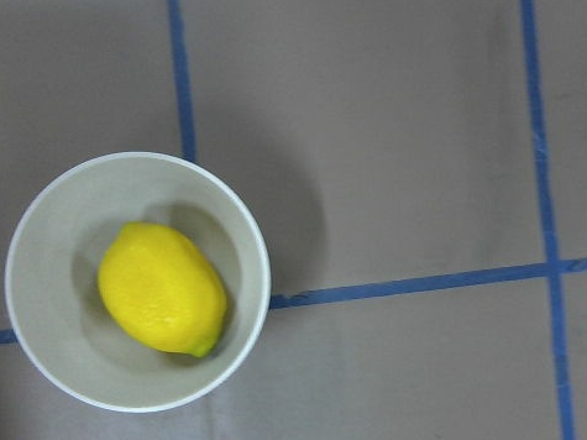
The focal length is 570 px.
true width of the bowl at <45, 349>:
0.151 metres
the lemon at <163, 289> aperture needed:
0.085 metres
